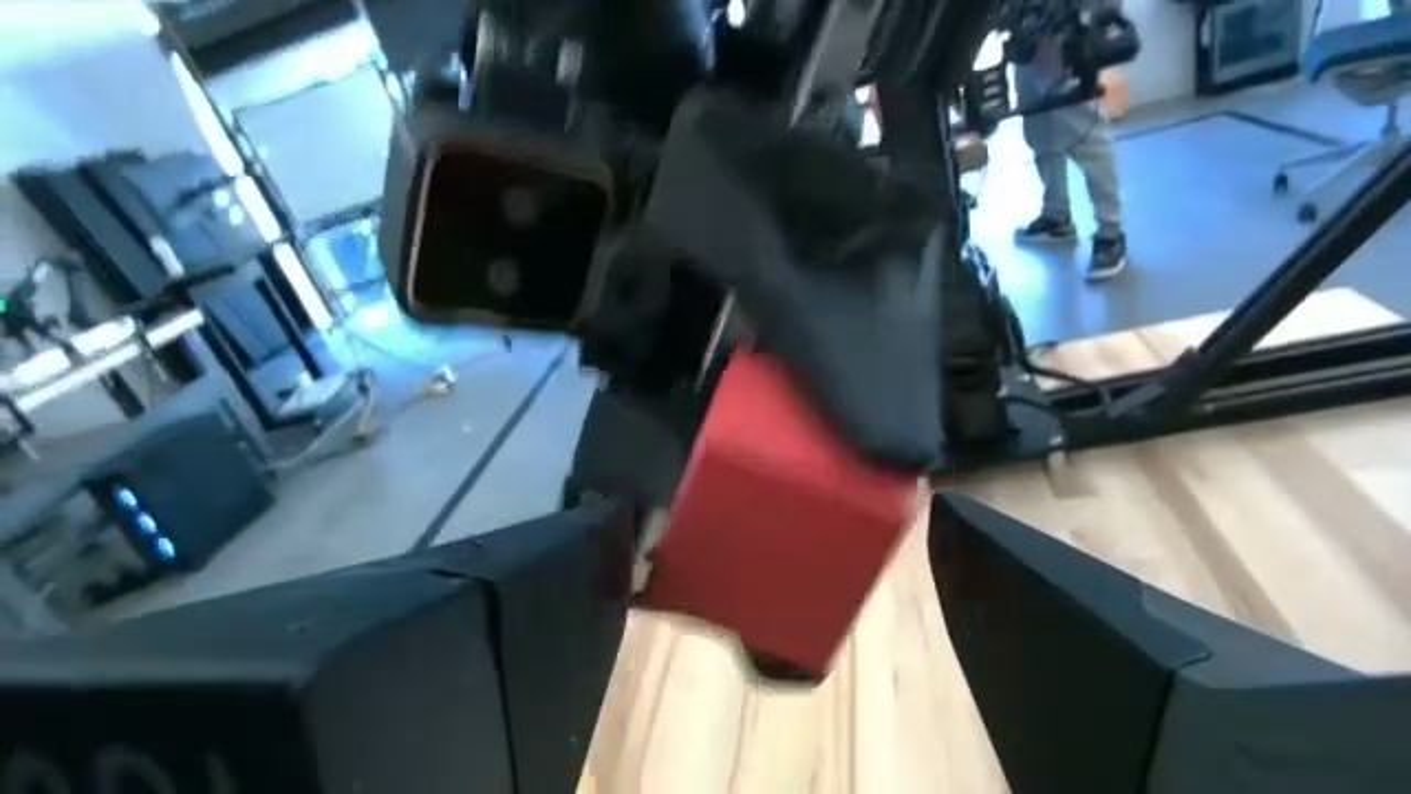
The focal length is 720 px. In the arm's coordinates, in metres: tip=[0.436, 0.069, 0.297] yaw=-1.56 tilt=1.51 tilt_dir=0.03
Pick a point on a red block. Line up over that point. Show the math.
Red block: at (777, 530)
Spot straight below the gripper: (778, 529)
Gap right in the picture ~ 0.001 m
Gap up in the picture ~ -0.011 m
Picture right, in the arm's axes = (cos(yaw), sin(yaw)) = (cos(-1.56), sin(-1.56)) = (0.011, -1.000)
Picture up, in the arm's axes = (-sin(yaw), cos(yaw)) = (1.000, 0.011)
Move = gap right * picture right + gap up * picture up = 0.001 * (0.011, -1.000) + (-0.011) * (1.000, 0.011) = (-0.011, -0.001) m
Target = tip + move = (0.436, 0.069) + (-0.011, -0.001) = (0.425, 0.068) m
Length of the move = sqrt((-0.011)**2 + (-0.001)**2) = 0.011 m
Lined up before the move (within 0.02 m)? 0.011 < 0.02, so yes
